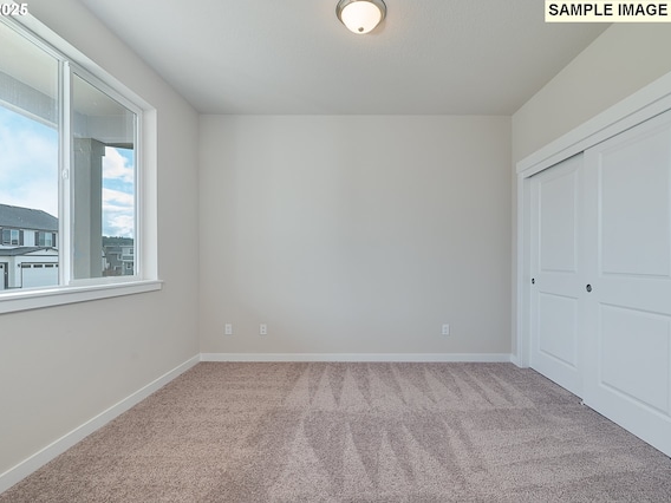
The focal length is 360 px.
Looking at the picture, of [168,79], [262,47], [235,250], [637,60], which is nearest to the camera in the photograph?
[637,60]

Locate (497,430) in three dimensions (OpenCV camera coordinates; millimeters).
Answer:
(1052, 1157, 2247)

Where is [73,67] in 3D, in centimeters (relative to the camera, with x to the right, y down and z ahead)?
(-169, -119, 238)

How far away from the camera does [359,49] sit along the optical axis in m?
2.62

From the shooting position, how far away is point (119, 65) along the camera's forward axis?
265cm

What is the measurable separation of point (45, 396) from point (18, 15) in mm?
2047

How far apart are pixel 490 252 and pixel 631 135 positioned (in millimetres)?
1756

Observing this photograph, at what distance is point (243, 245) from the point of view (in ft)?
12.7

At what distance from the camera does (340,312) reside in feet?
12.6

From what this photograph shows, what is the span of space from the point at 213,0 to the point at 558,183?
2.96 metres

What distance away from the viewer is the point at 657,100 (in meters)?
1.96

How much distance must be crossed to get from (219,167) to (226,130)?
40cm

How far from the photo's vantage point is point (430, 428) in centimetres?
231

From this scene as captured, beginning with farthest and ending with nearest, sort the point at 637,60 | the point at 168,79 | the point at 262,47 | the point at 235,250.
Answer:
the point at 235,250 → the point at 168,79 → the point at 262,47 → the point at 637,60

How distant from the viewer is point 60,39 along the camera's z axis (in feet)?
7.11

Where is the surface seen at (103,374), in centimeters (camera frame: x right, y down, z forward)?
(-156, 83, 248)

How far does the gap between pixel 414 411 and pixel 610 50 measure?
284 centimetres

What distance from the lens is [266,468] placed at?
1933mm

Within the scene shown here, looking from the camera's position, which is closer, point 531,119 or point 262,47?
point 262,47

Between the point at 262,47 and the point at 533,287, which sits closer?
the point at 262,47

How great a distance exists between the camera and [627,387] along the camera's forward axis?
2.20m

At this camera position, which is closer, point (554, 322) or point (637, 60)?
point (637, 60)

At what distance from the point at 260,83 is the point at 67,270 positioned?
209 centimetres
